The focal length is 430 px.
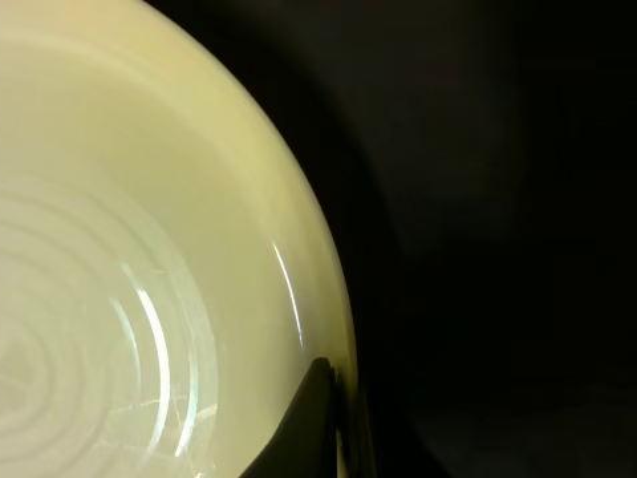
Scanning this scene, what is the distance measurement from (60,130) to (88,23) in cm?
2.6

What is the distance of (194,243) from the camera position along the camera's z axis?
0.345ft

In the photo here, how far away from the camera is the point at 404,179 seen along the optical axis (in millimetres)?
99

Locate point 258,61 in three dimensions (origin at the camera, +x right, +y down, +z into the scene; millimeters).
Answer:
(-14, -41, 100)

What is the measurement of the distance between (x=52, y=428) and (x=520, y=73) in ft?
0.469

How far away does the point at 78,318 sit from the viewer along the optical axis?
0.108 meters

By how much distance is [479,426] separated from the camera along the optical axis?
0.337 feet

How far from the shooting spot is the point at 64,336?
10.9cm

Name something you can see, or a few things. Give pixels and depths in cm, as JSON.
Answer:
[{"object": "yellow plate", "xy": [74, 239], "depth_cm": 10.7}]

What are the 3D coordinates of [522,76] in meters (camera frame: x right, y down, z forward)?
(0.046, -0.037, 0.095)

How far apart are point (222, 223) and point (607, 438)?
0.107 meters

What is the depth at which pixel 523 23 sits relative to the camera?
9.4 cm

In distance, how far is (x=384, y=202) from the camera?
10.0cm

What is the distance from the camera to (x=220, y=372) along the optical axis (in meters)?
0.107
